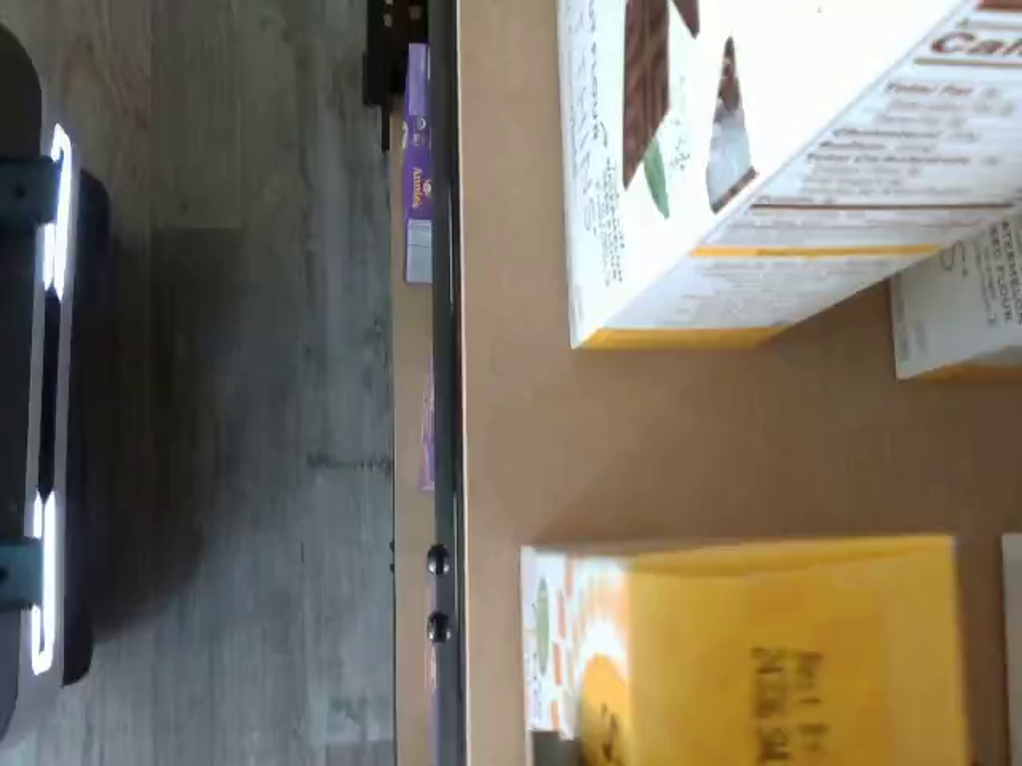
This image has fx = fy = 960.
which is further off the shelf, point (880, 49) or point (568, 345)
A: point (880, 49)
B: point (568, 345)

A

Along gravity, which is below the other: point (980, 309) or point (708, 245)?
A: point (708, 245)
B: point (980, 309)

B

